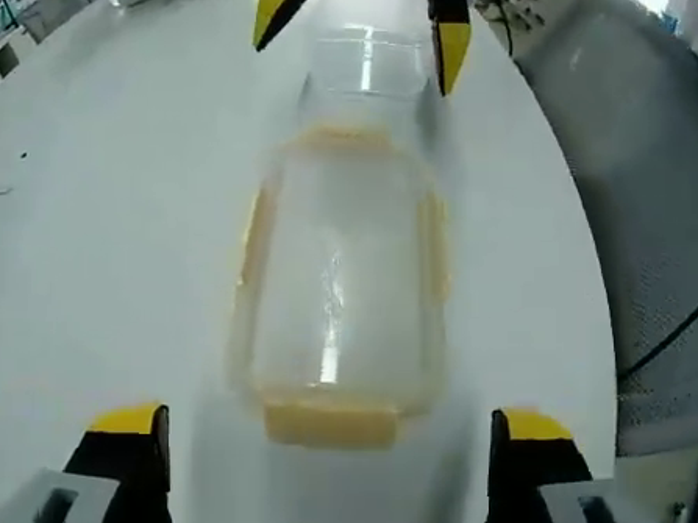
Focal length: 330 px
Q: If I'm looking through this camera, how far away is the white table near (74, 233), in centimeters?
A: 19.5cm.
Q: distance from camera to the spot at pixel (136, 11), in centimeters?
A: 44.8cm.
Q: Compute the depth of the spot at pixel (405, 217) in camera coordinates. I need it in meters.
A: 0.206m.
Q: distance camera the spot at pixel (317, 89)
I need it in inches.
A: 10.5in.
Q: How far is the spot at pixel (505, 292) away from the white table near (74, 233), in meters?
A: 0.316m.
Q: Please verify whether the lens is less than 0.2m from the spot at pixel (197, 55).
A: No.
